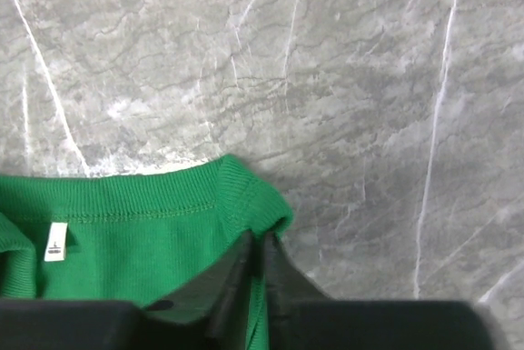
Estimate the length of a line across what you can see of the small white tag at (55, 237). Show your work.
True span ≈ 1.8 cm
Endpoints: (54, 261), (57, 223)
Span in the image = √((57 - 54)² + (261 - 223)²) = 38 px
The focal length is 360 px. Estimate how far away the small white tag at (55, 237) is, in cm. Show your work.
Distance = focal length × true span / span in the image = 360 × 1.8 / 38 = 17.1 cm
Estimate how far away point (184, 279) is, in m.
0.18
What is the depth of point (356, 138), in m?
0.18
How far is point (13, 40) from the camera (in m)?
0.17
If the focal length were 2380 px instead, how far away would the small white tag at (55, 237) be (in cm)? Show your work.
Distance = focal length × true span / span in the image = 2380 × 1.8 / 38 = 112.7 cm
